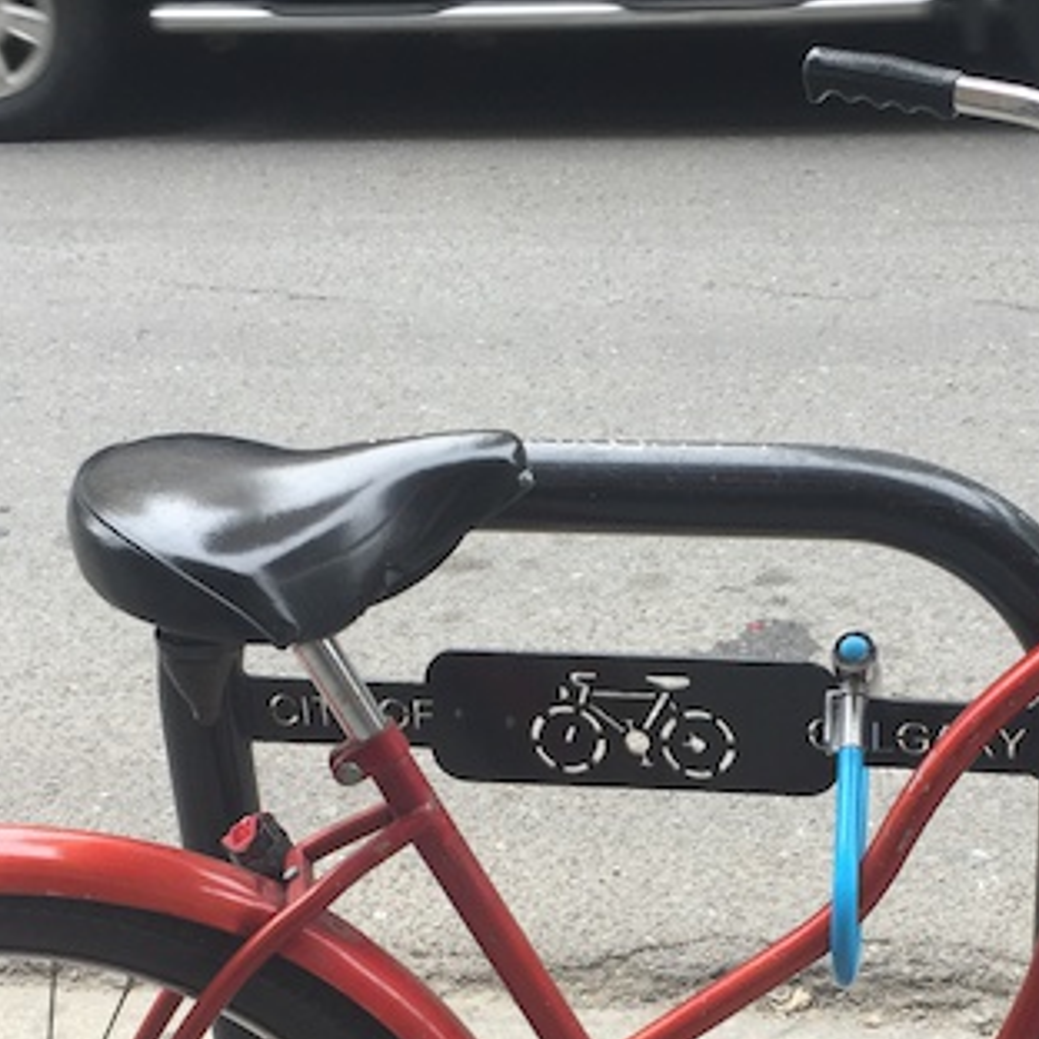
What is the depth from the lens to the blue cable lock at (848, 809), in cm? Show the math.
Opposite edges: (853, 632), (837, 987)
Physical size across the view ≈ 28.8 cm
Size in pixels = √((853 − 837)² + (987 − 632)²) = 355 px
Focal length ≈ 2510 px
Distance = focal length × physical size / size in pixels = 2510 × 28.8 / 355 = 203.6 cm
